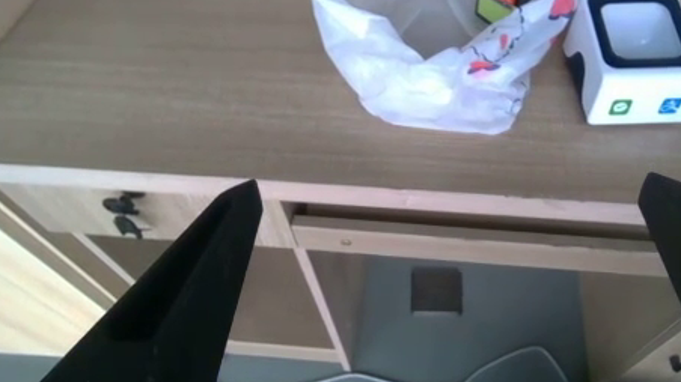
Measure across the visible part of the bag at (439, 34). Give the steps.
Real size ≈ 21.3 cm
Edge pixels: (321, 34), (556, 34)
Apparent size = 556 - 321 = 235 px
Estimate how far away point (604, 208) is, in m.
0.406
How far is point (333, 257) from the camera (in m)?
0.745
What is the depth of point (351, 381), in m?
1.014
